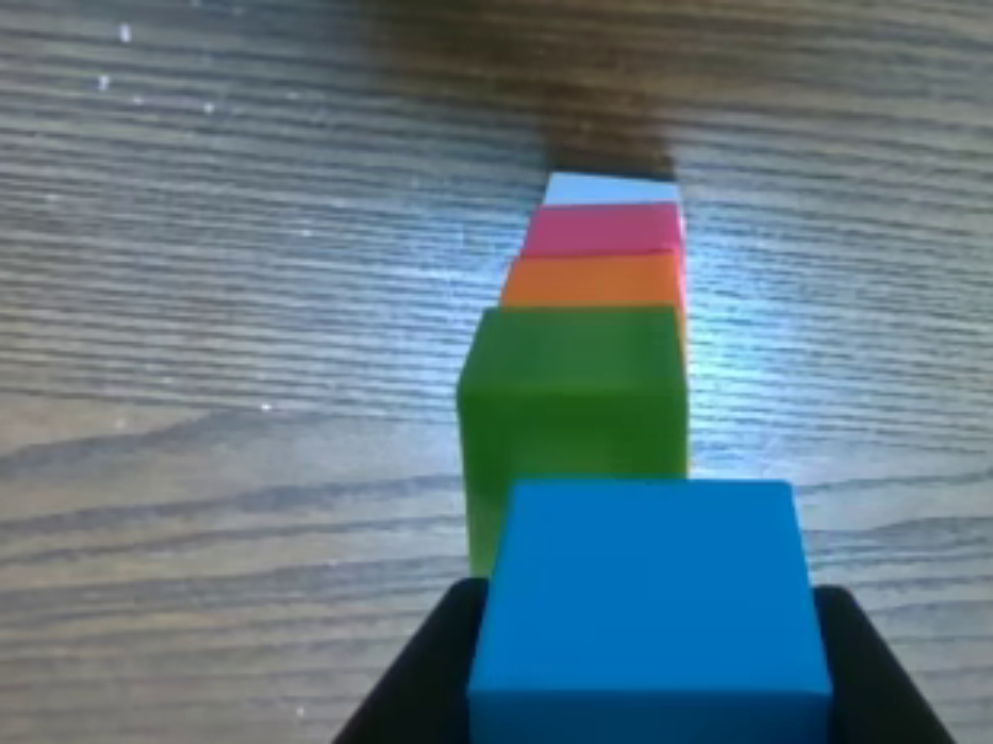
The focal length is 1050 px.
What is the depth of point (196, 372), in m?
0.22
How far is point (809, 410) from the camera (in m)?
0.23
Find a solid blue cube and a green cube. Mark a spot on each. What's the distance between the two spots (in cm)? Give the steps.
Solid blue cube: at (649, 668), depth ≈ 8.0 cm
Green cube: at (576, 423), depth ≈ 11.9 cm
Gap across the image ≈ 1.7 cm
Depth gap = 11.9 - 8.0 = 3.9 cm
Straight-line distance = √(gap across the image² + depth gap²) = √(1.7² + 3.9²) = 4.3 cm
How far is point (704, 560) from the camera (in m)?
0.09
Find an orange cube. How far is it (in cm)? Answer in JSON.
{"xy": [592, 282], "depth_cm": 14.8}
